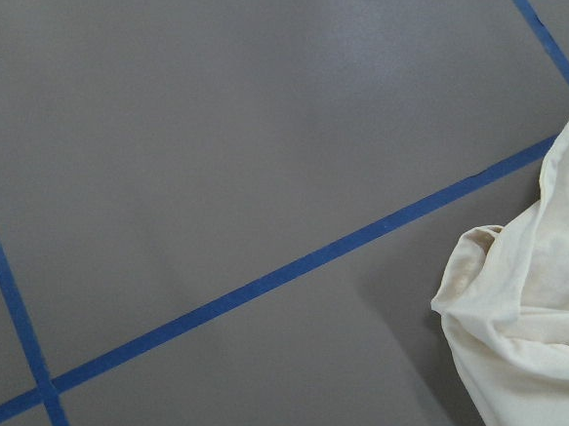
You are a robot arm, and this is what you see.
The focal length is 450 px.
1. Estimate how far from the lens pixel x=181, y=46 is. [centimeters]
~31.7 cm
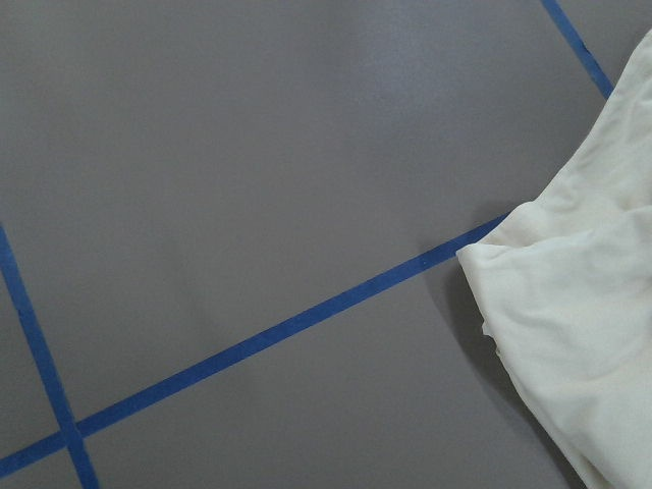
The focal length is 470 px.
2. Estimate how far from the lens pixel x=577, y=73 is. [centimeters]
~31.7 cm
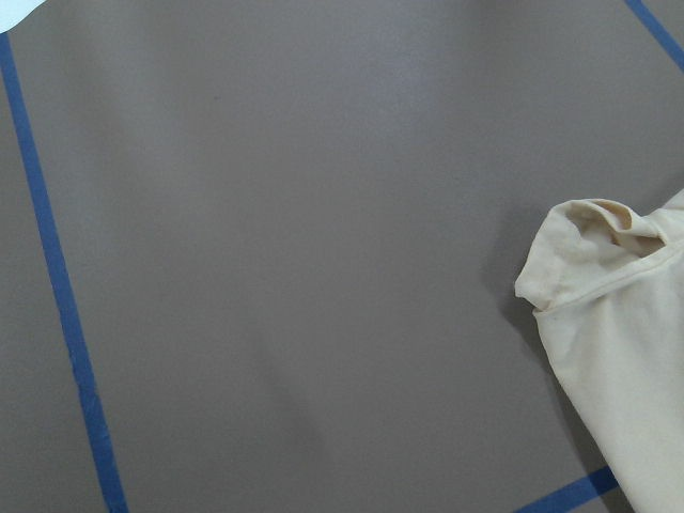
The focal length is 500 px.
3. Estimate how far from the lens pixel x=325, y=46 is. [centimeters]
~32.7 cm
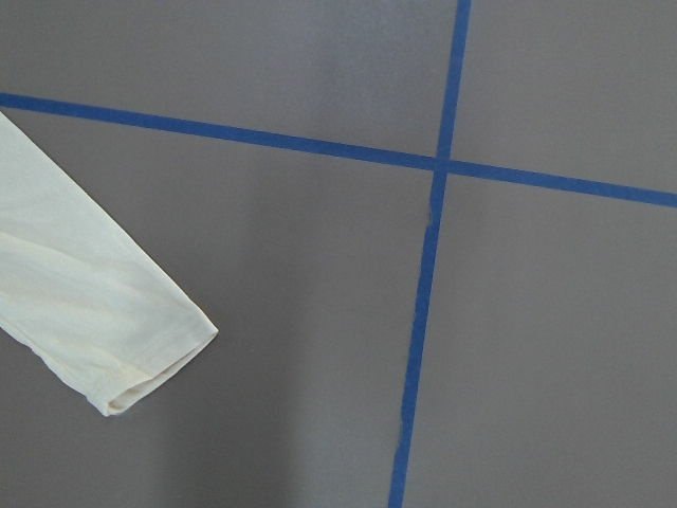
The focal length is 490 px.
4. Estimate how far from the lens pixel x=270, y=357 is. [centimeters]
~34.5 cm
